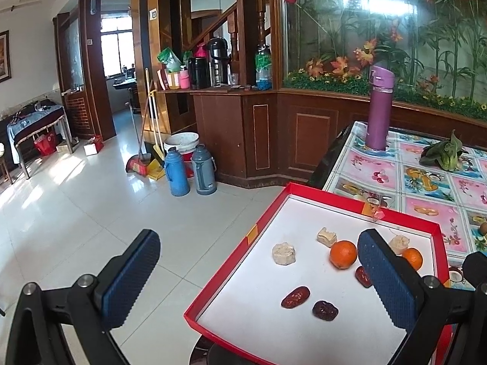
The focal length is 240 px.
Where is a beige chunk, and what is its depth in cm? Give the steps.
Pixel: (284, 255)
Endpoints: (272, 254), (295, 253)
Span in pixels = √((295 − 272)² + (254 − 253)²) = 23 px
Actual span ≈ 2.7 cm
Distance = focal length × actual span ÷ span in pixels = 240 × 2.7 ÷ 23 = 28.2 cm
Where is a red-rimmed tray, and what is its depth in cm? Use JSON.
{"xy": [237, 311], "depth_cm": 20.8}
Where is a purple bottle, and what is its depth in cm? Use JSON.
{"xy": [382, 81], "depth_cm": 51.0}
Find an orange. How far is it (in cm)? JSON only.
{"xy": [344, 253], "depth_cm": 24.2}
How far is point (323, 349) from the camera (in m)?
0.166
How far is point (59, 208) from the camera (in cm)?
150.6
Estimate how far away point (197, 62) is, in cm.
151.7
